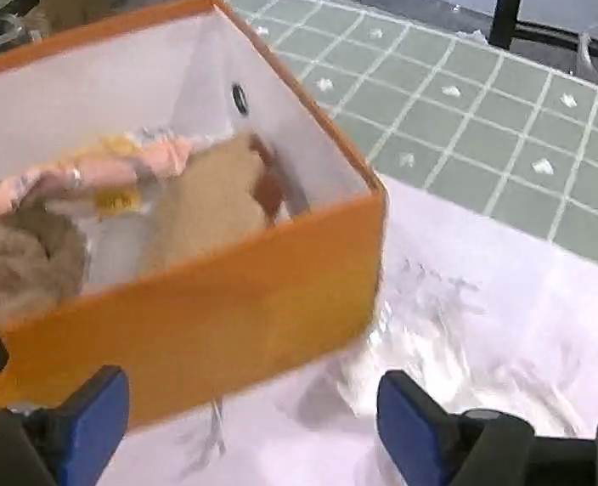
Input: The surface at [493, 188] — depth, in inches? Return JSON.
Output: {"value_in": 17.1}
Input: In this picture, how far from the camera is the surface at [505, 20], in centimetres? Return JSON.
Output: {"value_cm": 88.8}
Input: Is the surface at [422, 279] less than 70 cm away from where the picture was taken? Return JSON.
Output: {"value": true}
